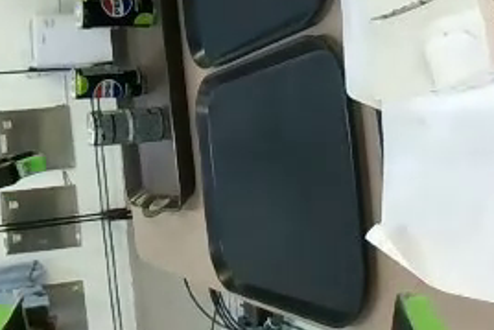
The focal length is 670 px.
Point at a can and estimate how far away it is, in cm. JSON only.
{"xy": [113, 10], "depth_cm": 97.2}
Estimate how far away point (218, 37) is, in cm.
79.7
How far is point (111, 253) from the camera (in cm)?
492.8
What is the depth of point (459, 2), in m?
0.386
